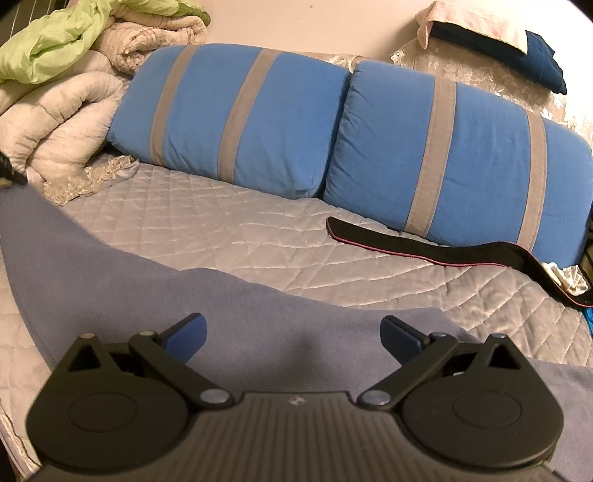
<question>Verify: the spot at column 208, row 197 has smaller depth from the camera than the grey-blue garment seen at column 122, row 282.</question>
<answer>No.</answer>
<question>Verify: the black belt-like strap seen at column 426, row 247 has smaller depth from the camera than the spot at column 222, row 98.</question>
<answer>Yes.</answer>
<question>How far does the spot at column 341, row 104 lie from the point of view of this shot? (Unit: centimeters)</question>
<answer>49.9 centimeters.</answer>
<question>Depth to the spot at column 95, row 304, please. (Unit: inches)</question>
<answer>7.3 inches.</answer>
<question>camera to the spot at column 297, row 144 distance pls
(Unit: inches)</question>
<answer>19.4 inches.</answer>
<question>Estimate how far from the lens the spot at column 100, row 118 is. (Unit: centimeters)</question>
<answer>50.8 centimeters.</answer>
